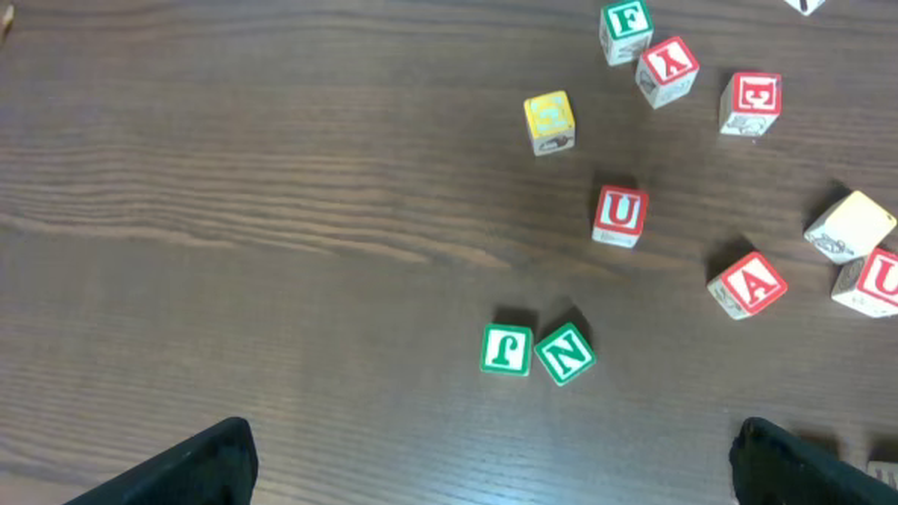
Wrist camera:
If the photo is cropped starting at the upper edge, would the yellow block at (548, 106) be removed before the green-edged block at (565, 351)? yes
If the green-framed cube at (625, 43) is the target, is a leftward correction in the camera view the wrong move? yes
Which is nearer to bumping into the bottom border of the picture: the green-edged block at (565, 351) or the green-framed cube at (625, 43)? the green-edged block
